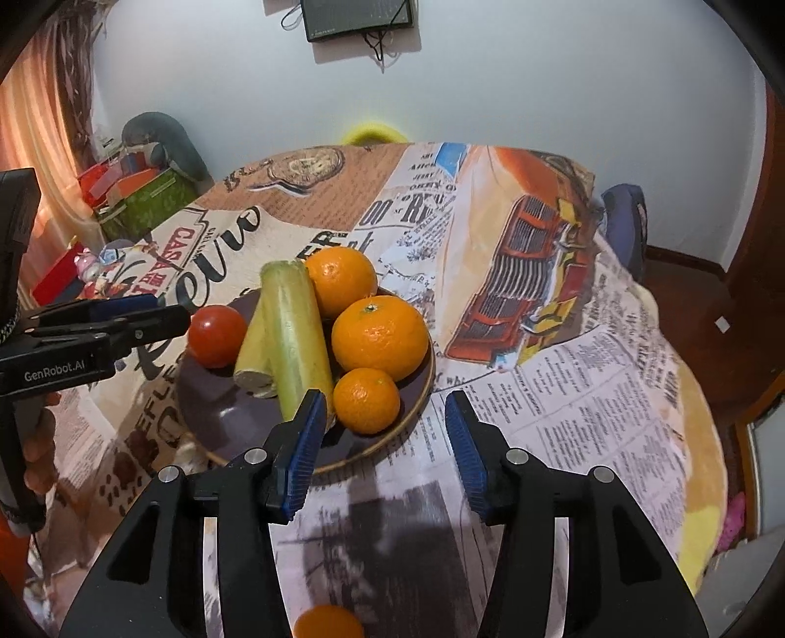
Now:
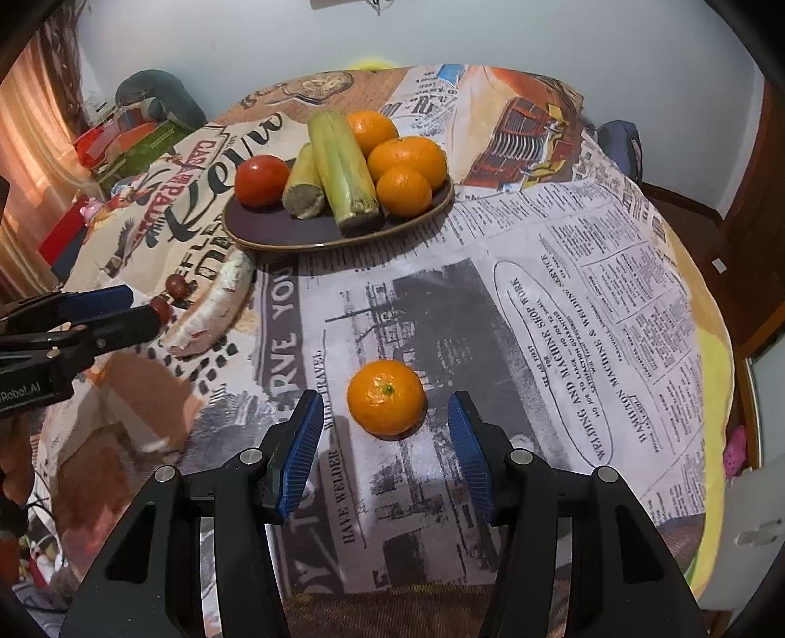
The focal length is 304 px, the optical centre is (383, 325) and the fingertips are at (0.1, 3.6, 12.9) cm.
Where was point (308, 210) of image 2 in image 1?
[263, 391]
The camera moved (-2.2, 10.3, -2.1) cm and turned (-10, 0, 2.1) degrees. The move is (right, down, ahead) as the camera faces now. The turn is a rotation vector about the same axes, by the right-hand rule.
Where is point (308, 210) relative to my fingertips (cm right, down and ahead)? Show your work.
In image 1: (263, 391)
Lens distortion: too large to triangulate
Estimated depth ≈ 21.9 cm
Right of the camera ≈ -5.8 cm
Down from the camera ≈ -8.9 cm
Offset = (right, down, depth) - fingertips = (-5.8, -8.9, 21.9) - (0.1, 3.6, 12.9) = (-5.9, -12.5, 9.0) cm
Is that point where the fingertips would close? no
